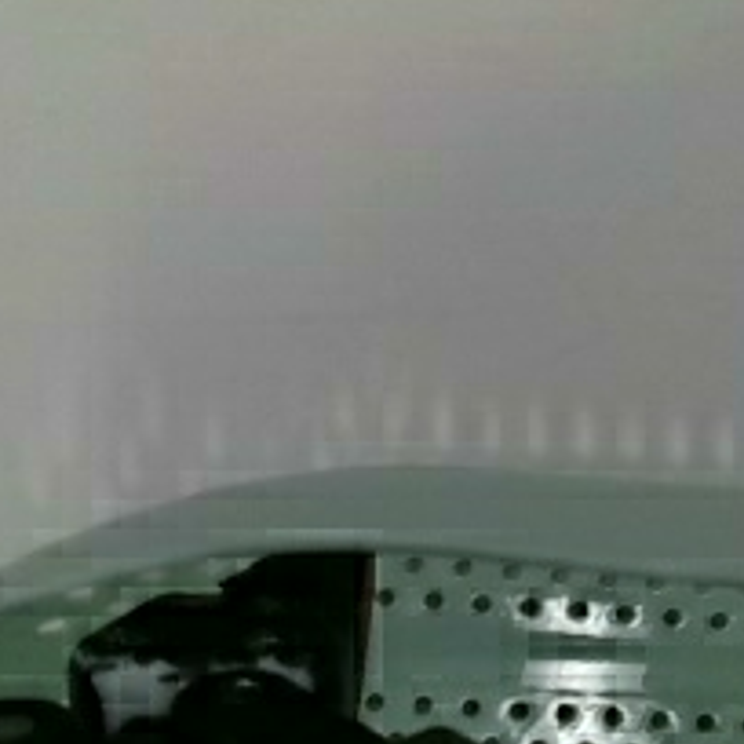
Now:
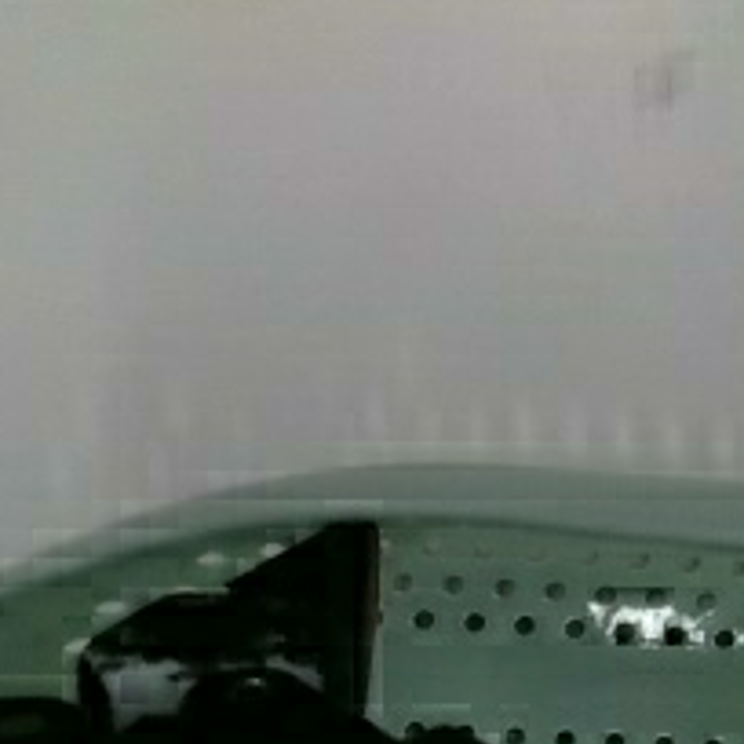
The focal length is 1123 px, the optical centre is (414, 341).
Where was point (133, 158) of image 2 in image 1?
out of view
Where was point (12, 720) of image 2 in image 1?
on the gripper
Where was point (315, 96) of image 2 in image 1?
out of view
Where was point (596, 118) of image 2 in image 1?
out of view
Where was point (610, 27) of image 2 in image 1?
out of view
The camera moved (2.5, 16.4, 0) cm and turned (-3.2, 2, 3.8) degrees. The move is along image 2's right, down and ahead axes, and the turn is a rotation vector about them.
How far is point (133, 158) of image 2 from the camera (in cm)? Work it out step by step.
In image 1: out of view, so can't triangulate
Depth by eye ≈ 17.6 cm
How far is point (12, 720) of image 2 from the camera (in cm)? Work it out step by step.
In image 1: it moves with the camera, so can't triangulate
Depth by eye ≈ 9.7 cm
